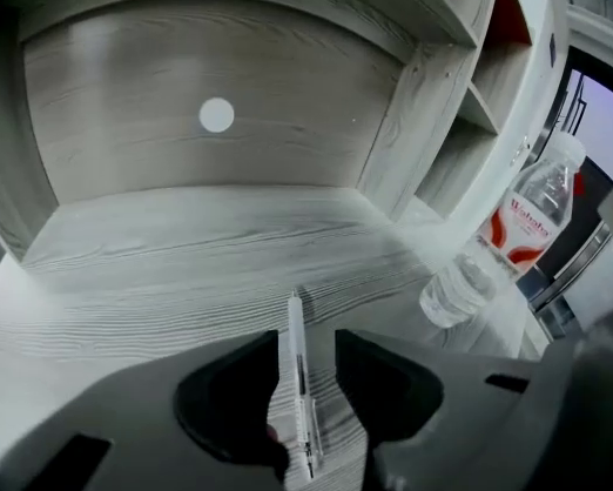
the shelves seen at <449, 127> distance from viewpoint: 195 mm
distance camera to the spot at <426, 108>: 215 mm
